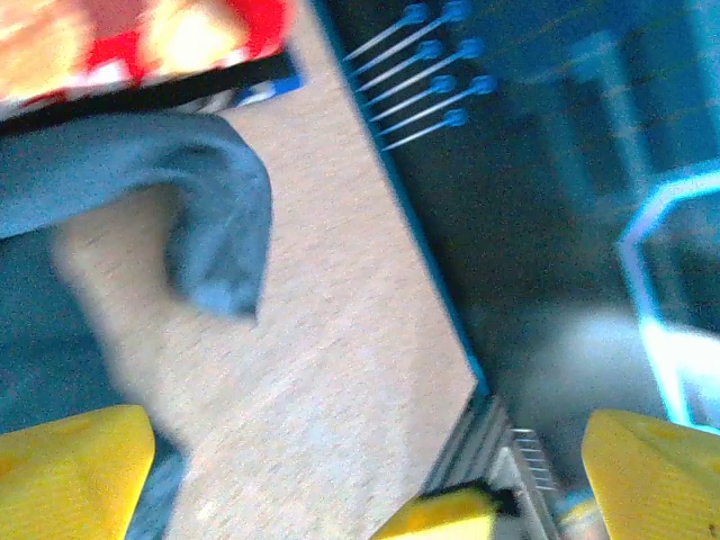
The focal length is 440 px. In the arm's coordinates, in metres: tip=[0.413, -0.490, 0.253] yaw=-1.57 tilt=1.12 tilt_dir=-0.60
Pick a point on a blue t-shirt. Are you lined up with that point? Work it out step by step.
Blue t-shirt: at (214, 219)
Where the gripper would land, going straight down: (50, 429)
Offset right in the picture: about 0.054 m
Offset up in the picture: about 0.132 m
Picture right, in the arm's axes = (cos(yaw), sin(yaw)) = (cos(-1.57), sin(-1.57)) = (0.001, -1.000)
Picture up, in the arm's axes = (-sin(yaw), cos(yaw)) = (1.000, 0.001)
Move = offset right * picture right + offset up * picture up = 0.054 * (0.001, -1.000) + 0.132 * (1.000, 0.001) = (0.132, -0.054) m
Target = tip + move = (0.413, -0.490) + (0.132, -0.054) = (0.545, -0.544) m
Length of the move = sqrt(0.132^2 + (-0.054)^2) = 0.143 m
Lined up (within 0.02 m)? 0.143 >= 0.02, so no
